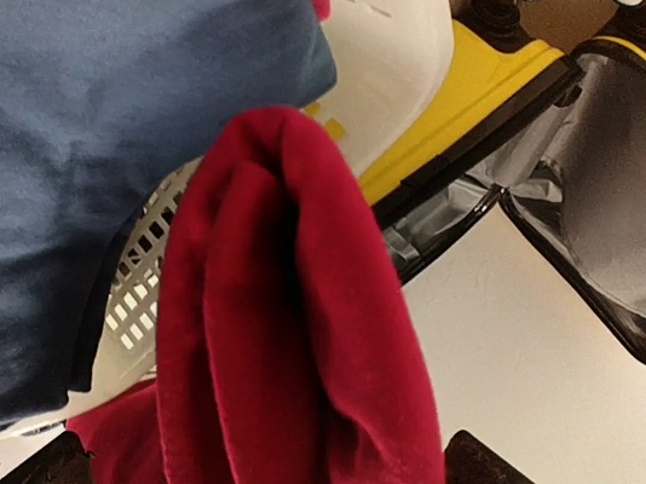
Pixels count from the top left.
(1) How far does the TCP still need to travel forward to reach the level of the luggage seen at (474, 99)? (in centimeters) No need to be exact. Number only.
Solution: 20
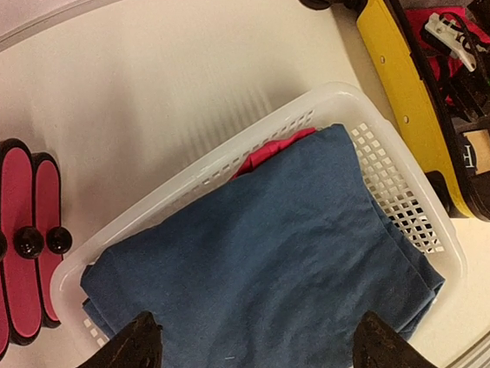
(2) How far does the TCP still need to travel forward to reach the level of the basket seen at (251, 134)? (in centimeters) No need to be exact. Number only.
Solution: 17
